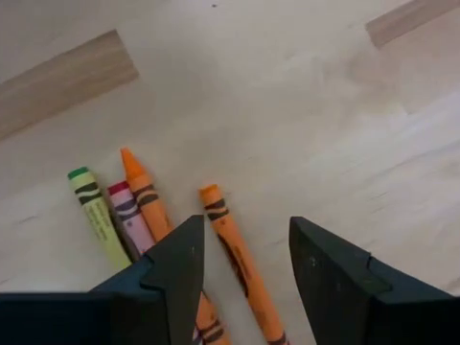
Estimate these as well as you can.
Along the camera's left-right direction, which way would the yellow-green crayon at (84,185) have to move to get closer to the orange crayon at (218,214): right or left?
right

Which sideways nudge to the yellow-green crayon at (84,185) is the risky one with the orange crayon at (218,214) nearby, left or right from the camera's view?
right

